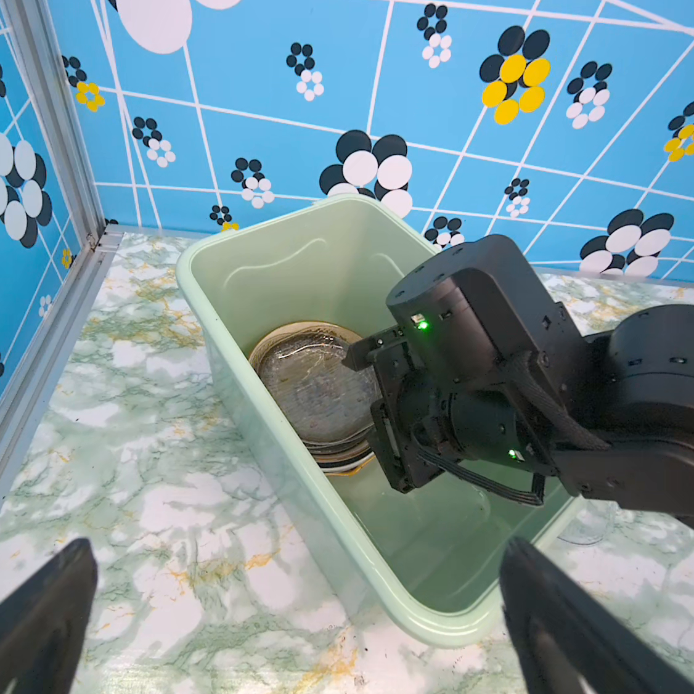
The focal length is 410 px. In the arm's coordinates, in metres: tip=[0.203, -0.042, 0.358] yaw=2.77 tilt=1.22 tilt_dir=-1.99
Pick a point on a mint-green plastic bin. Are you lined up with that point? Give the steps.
Mint-green plastic bin: pixel (354, 238)
Spot straight below the gripper: (238, 686)
Error right in the picture ~ 0.104 m
Error up in the picture ~ 0.387 m
Picture right, in the arm's axes = (cos(yaw), sin(yaw)) = (cos(2.77), sin(2.77)) = (-0.932, 0.363)
Picture up, in the arm's axes = (-sin(yaw), cos(yaw)) = (-0.363, -0.932)
Move = error right * picture right + error up * picture up = 0.104 * (-0.932, 0.363) + 0.387 * (-0.363, -0.932) = (-0.237, -0.323) m
Target = tip + move = (0.203, -0.042) + (-0.237, -0.323) = (-0.034, -0.365) m
Distance to move = sqrt((-0.237)**2 + (-0.323)**2) = 0.401 m
Lined up (within 0.02 m)? 0.401 >= 0.02, so no
